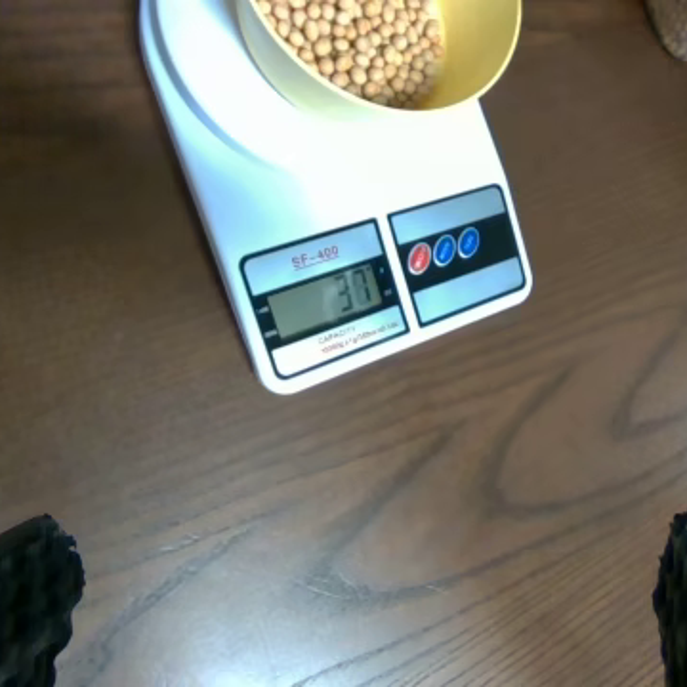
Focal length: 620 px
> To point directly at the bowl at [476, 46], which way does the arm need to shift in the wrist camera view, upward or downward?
Up, in its own frame.
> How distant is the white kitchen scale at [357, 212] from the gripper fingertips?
About 20.9 centimeters.
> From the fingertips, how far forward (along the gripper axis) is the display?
Estimated 18.2 centimeters.
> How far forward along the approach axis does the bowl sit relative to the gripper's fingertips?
About 22.5 centimeters.
